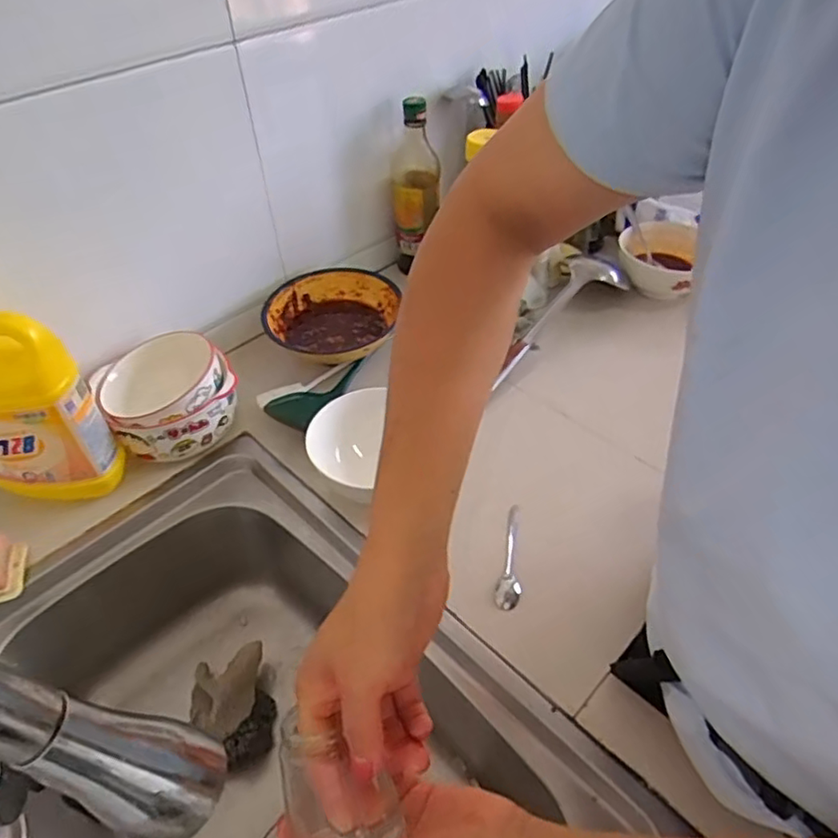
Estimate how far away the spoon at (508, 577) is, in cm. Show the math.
Opposite edges: (518, 507), (499, 610)
Physical span parallel to the image plane ~ 10.1 cm
Apparent span = sqrt((518 - 499)**2 + (610 - 507)**2) = 105 px
Focal length ~ 610 px
Depth = focal length * physical span / apparent span = 610 * 10.1 / 105 = 58.7 cm
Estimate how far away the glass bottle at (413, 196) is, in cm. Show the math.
Opposite edges: (408, 96), (407, 273)
Physical span parallel to the image plane ~ 25.5 cm
Apparent span = sqrt((408 - 407)**2 + (273 - 96)**2) = 177 px
Depth = focal length * physical span / apparent span = 610 * 25.5 / 177 = 87.9 cm
